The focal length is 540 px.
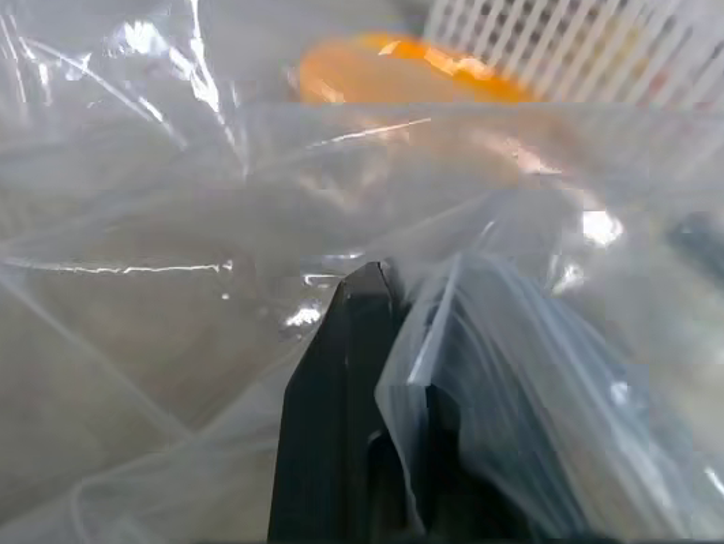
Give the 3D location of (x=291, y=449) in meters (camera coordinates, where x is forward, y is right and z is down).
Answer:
(0.062, -0.008, 0.020)

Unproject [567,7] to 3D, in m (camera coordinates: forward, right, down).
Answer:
(0.335, 0.130, -0.167)

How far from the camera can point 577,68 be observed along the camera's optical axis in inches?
13.66

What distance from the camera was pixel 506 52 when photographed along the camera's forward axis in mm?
372

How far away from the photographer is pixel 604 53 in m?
0.334

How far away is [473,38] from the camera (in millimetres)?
383

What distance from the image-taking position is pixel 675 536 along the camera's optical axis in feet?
0.251

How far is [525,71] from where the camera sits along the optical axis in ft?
1.211

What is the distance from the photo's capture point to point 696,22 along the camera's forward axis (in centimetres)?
29.7

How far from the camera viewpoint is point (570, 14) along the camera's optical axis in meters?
0.336

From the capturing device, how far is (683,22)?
0.301 meters

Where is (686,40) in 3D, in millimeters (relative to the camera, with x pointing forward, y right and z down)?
(304, 184, -132)
